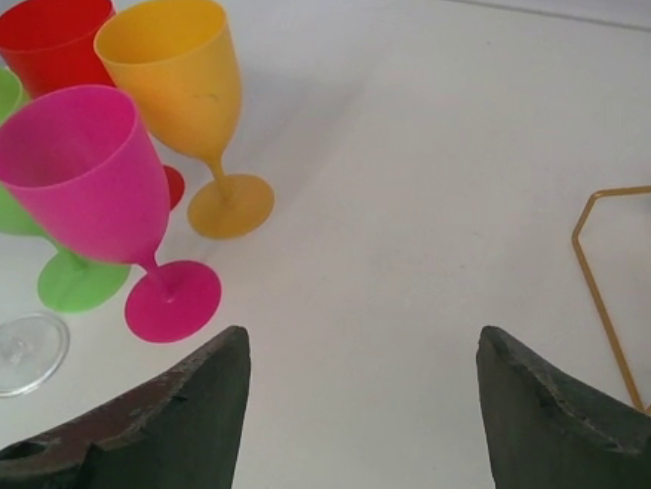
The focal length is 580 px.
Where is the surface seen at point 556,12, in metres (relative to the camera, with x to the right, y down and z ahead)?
(0.260, -0.261, 0.642)

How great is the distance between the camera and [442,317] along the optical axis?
40.5cm

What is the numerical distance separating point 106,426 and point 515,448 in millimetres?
74

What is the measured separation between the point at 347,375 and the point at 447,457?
0.085 m

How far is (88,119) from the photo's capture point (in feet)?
1.199

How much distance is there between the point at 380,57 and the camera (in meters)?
0.619

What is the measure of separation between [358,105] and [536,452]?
506 mm

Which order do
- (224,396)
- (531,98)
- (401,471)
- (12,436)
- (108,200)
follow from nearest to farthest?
(224,396), (108,200), (401,471), (12,436), (531,98)

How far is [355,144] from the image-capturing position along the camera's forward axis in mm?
537

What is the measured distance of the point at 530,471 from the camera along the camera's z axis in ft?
0.322

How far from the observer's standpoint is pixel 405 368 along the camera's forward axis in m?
0.385

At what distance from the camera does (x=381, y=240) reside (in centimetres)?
45.9

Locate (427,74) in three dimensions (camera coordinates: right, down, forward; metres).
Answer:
(0.104, -0.171, 0.587)

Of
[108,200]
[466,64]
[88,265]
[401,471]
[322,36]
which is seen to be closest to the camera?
[108,200]

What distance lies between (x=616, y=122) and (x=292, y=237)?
30.7cm

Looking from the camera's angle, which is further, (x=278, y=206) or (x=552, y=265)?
(x=278, y=206)

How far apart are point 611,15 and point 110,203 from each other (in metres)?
0.567

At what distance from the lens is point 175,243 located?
0.490 meters

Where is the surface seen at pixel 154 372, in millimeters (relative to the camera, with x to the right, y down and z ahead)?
(-120, 91, 414)

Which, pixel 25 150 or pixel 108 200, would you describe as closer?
pixel 108 200

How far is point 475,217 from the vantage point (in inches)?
18.13

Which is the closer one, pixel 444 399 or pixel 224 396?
pixel 224 396

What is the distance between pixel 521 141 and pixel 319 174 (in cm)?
18.1
